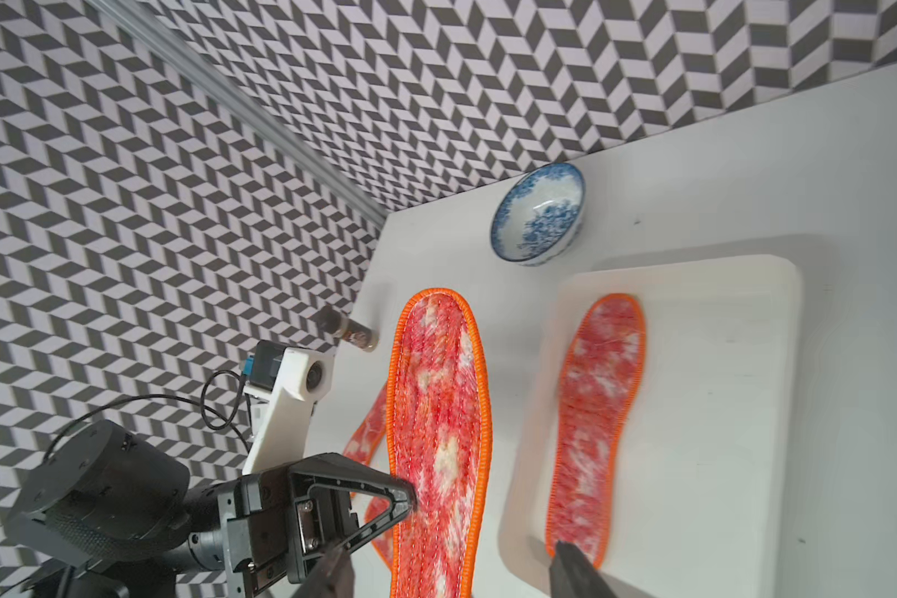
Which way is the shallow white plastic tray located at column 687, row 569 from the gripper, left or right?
right
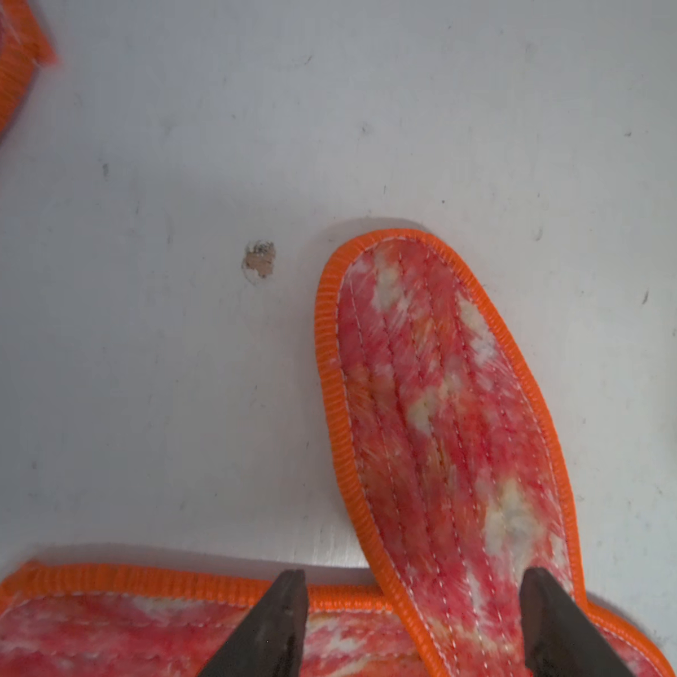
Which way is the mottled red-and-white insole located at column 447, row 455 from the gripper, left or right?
right
